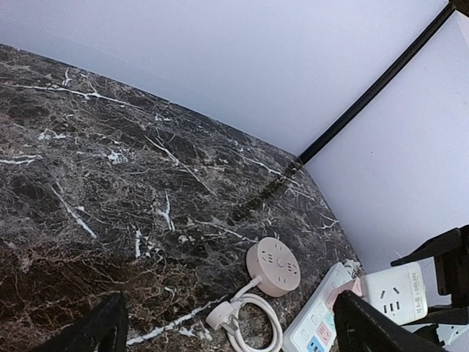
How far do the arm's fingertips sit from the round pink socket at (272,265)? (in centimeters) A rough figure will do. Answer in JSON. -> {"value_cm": 30}
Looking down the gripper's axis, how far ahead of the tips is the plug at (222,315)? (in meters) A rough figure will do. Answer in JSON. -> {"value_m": 0.11}
